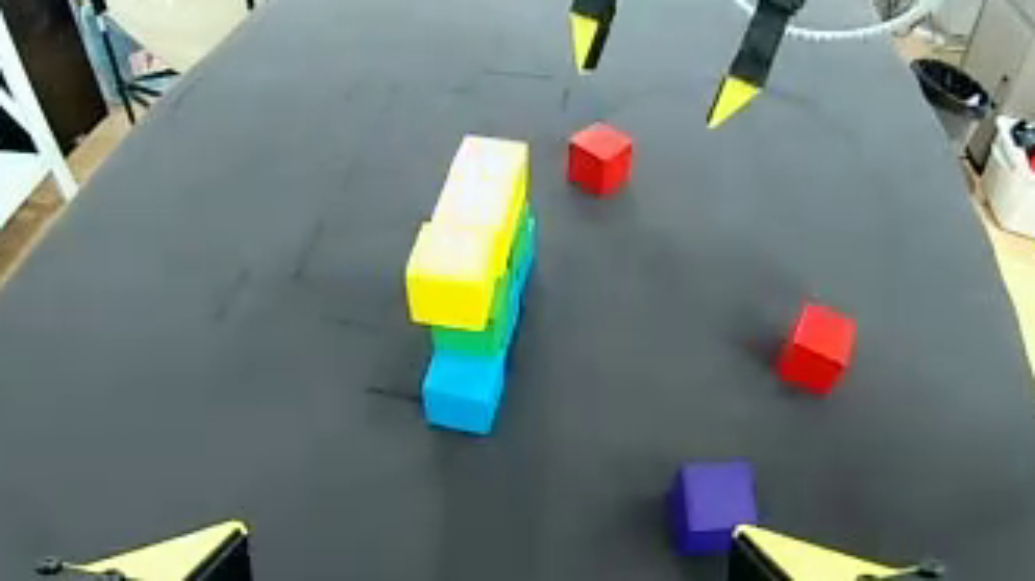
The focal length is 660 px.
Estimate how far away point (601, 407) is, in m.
0.312
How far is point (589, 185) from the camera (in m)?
0.412
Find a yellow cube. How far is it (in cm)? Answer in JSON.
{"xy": [451, 279], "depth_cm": 24.8}
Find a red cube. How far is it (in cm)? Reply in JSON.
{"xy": [814, 357], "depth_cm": 29.7}
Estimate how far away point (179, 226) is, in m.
0.401
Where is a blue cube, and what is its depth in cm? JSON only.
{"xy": [467, 382], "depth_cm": 28.6}
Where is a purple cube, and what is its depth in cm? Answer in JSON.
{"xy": [711, 491], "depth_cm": 25.0}
